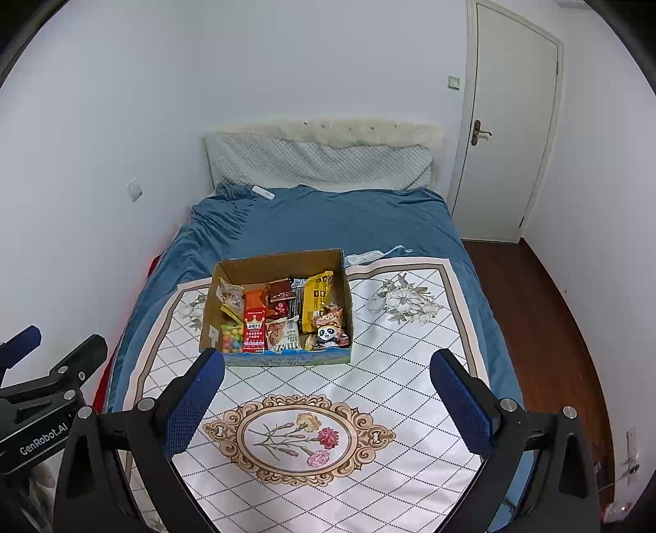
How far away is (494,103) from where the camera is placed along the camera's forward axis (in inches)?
47.15

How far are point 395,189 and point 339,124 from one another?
0.568 m

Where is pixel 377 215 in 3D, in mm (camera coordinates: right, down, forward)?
(257, -341, 1325)

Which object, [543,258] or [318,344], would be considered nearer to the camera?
[318,344]

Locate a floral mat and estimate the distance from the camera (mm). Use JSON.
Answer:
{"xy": [390, 369], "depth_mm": 550}

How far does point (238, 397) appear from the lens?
50.0 cm

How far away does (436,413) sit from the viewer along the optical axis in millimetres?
461

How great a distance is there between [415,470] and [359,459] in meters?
0.125

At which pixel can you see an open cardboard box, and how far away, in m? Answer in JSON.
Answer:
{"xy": [283, 263], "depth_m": 0.675}

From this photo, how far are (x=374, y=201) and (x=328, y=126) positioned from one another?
567 mm

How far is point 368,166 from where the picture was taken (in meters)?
1.523

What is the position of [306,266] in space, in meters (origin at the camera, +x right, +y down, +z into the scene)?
(-0.067, -0.032, 0.692)

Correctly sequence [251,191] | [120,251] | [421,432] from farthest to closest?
[251,191], [120,251], [421,432]

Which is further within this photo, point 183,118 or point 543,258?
point 543,258

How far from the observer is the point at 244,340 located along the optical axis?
603mm

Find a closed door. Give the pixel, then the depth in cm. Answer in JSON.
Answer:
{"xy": [504, 123], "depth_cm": 128.5}

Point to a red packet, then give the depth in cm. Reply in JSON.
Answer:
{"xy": [254, 330], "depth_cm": 61.4}

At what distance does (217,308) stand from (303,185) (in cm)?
121.7

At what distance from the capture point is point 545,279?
62.02 inches

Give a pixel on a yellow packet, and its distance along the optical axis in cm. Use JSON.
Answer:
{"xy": [316, 295], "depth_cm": 65.9}

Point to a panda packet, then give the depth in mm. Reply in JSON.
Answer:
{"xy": [328, 332], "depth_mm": 557}

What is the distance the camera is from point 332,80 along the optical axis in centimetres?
121.2

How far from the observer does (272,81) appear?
1.197 metres
